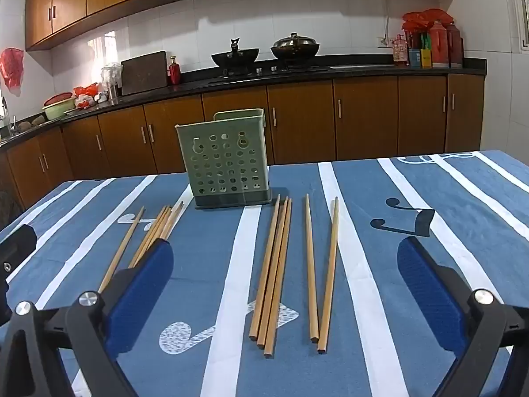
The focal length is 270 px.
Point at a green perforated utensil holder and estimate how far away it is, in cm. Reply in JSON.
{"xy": [224, 158], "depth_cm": 40.3}
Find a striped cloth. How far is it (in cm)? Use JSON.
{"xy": [514, 233], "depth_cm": 27.1}
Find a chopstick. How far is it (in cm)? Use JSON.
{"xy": [335, 219], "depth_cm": 37.0}
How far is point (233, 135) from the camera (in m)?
0.39
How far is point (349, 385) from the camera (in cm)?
15.3
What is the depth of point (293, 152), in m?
1.63
